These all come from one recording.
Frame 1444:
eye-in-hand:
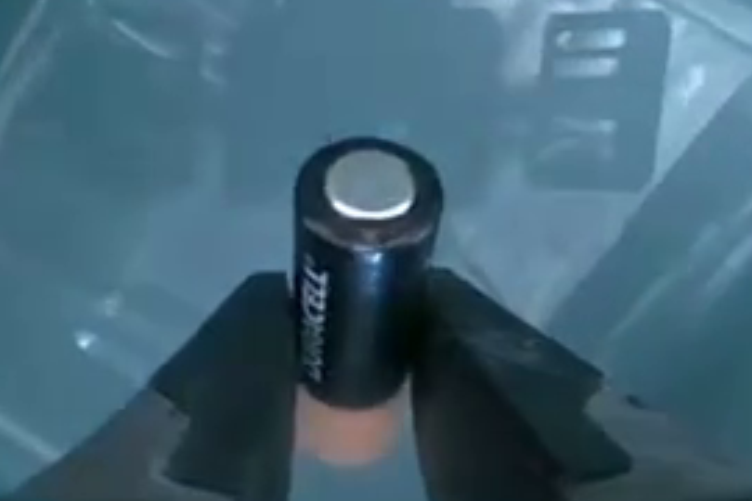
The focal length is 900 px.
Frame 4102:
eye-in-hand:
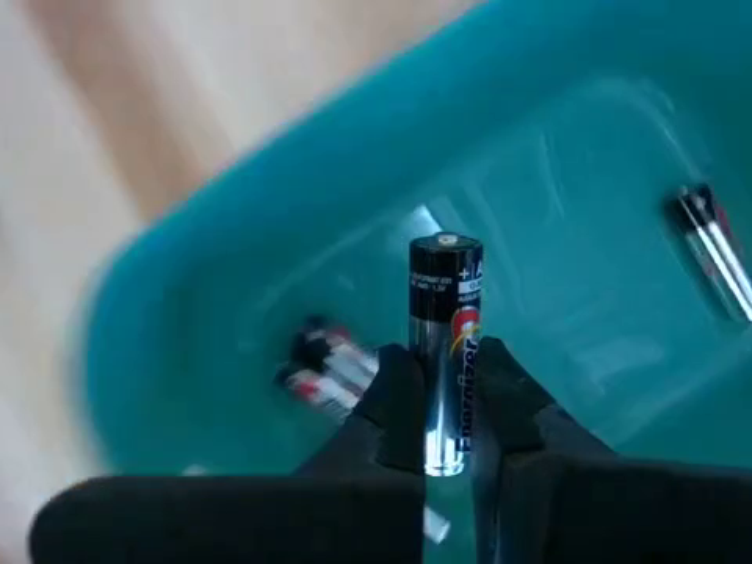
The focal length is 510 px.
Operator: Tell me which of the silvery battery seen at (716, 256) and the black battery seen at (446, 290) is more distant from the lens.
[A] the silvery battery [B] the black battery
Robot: A
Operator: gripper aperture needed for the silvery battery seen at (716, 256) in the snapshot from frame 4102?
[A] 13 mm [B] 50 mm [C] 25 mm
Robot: A
